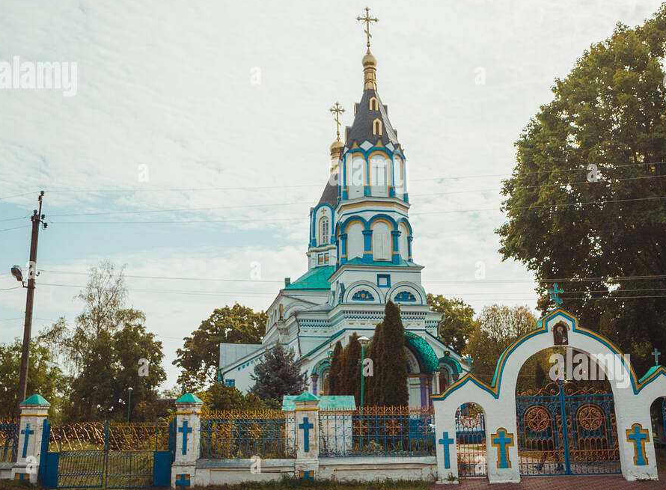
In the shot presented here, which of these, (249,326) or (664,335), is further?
(249,326)

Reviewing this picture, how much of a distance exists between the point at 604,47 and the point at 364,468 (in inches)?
643

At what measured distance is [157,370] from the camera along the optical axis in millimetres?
34492

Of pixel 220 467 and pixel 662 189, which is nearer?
pixel 220 467

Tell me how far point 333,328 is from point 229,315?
22.9m

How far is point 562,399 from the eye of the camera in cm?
1401

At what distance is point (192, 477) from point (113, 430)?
6.51 feet

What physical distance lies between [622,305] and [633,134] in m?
5.17

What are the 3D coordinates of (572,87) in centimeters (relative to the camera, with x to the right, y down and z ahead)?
(788, -518, 2169)

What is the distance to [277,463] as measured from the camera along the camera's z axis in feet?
43.3

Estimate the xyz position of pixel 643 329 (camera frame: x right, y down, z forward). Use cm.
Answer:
(920, 251, 1976)

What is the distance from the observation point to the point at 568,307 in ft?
70.1

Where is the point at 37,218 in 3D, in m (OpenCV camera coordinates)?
(-7.41, -0.67, 17.39)

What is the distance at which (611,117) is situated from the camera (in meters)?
20.4

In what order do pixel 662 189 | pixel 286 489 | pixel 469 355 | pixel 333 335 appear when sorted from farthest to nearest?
pixel 469 355
pixel 333 335
pixel 662 189
pixel 286 489

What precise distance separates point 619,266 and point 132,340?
889 inches

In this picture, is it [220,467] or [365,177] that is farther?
[365,177]

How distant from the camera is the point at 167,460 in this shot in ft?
43.2

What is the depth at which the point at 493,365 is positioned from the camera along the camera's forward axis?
4215cm

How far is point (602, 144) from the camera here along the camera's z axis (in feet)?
65.0

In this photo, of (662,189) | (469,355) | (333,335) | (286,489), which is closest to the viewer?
(286,489)

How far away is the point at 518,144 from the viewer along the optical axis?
2352 cm

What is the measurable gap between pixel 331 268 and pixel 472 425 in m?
25.9
